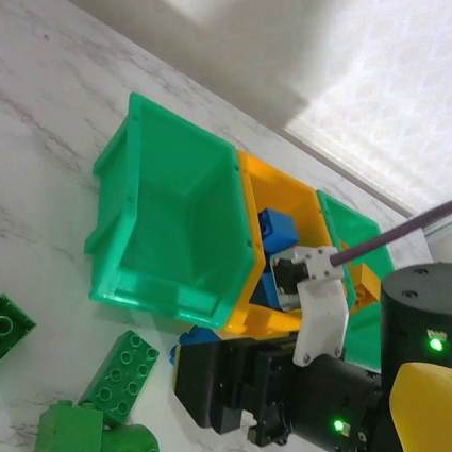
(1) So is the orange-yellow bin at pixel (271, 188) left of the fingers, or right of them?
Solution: Pretty sure it's right.
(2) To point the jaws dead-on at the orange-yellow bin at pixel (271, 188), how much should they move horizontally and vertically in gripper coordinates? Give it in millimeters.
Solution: You'd move 93 mm right and 89 mm down.
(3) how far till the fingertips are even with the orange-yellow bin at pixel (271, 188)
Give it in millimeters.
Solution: 361 mm forward.
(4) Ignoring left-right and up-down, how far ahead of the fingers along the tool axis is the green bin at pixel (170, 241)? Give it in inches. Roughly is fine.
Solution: 12 in ahead.
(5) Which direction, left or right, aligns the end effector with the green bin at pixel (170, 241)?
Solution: Left, as far as I can tell.
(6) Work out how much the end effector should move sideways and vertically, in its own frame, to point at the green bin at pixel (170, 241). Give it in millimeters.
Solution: Move the gripper 15 mm left and 122 mm down.
